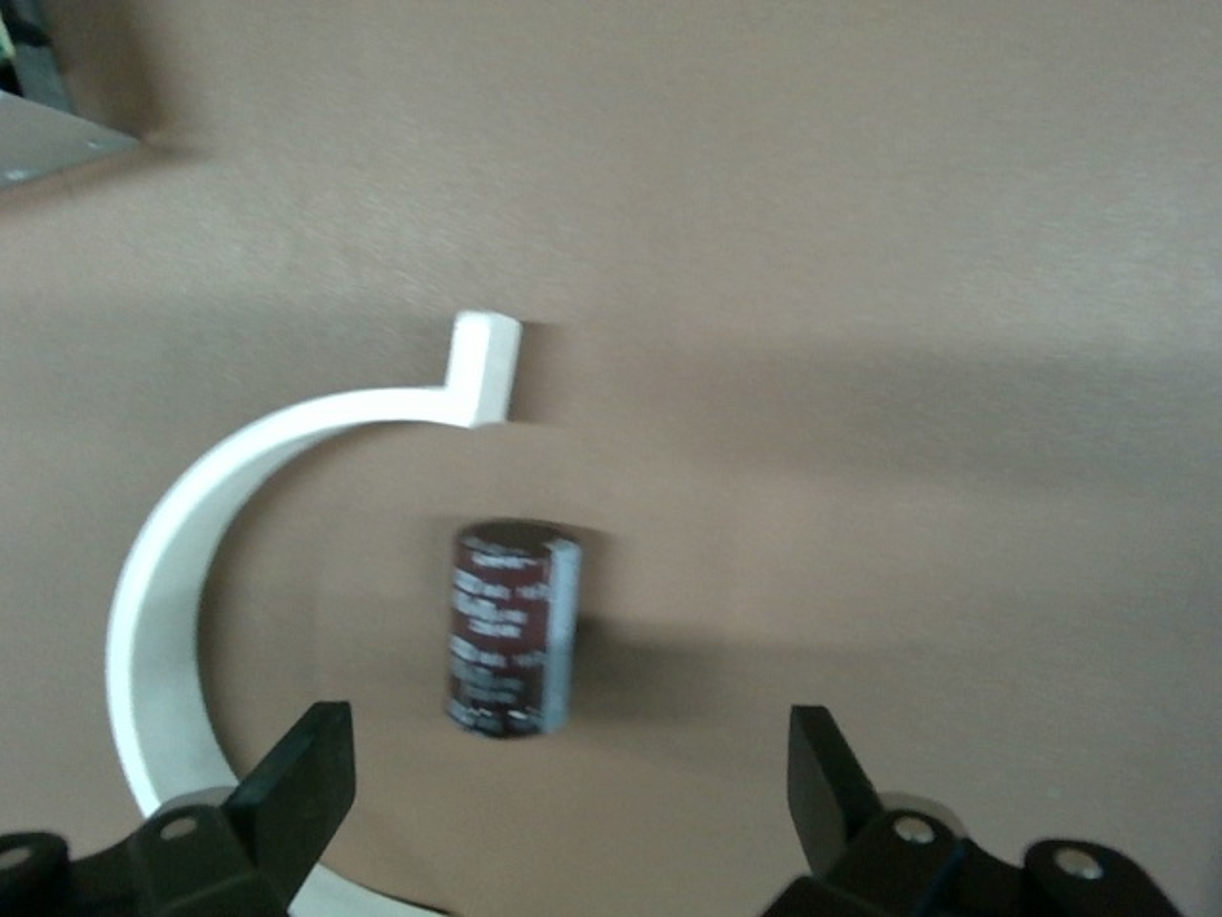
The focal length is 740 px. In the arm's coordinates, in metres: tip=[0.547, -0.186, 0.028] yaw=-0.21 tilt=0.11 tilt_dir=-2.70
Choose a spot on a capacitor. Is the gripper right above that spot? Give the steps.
Capacitor: pixel (510, 627)
Where the gripper would land: (589, 678)
Error right in the image ≈ -0.014 m
Error up in the image ≈ 0.026 m
Image right, in the arm's axes = (cos(yaw), sin(yaw)) = (cos(-0.21), sin(-0.21)) = (0.978, -0.208)
Image up, in the arm's axes = (-sin(yaw), cos(yaw)) = (0.208, 0.978)
Move = error right × image right + error up × image up = -0.014 × (0.978, -0.208) + 0.026 × (0.208, 0.978) = (-0.008, 0.028) m
Target = tip + move = (0.547, -0.186) + (-0.008, 0.028) = (0.539, -0.158) m
Length of the move = √((-0.008)² + 0.028²) = 0.029 m
Lined up (within 0.02 m)? 0.029 ≥ 0.02, so no
